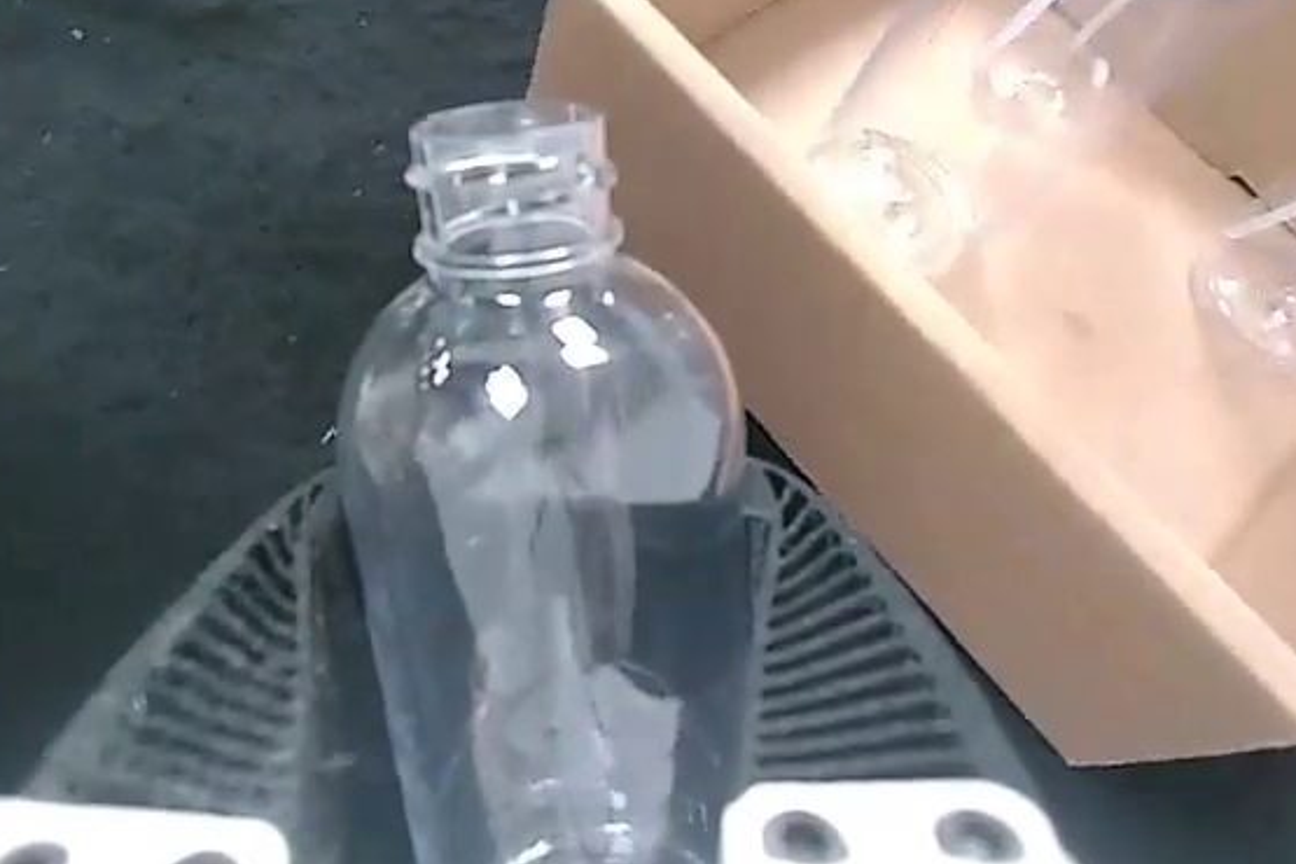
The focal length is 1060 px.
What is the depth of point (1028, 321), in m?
0.219
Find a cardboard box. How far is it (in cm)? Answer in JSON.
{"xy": [1087, 484], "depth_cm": 14.7}
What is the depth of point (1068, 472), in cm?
14.7
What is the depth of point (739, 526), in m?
0.137
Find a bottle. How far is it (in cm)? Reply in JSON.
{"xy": [542, 461], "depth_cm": 12.4}
